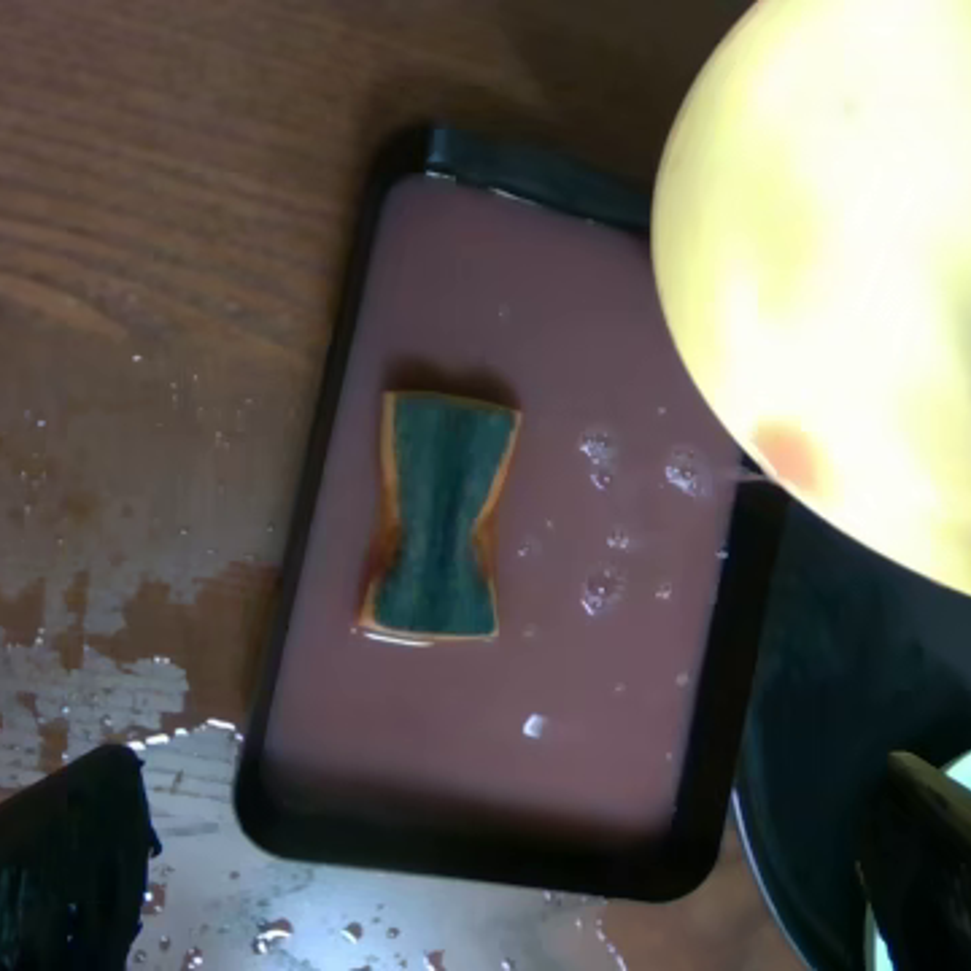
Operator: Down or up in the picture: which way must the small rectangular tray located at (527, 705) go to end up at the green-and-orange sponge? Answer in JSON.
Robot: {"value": "up"}
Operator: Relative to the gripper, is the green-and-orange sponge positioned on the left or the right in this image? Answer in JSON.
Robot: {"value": "left"}
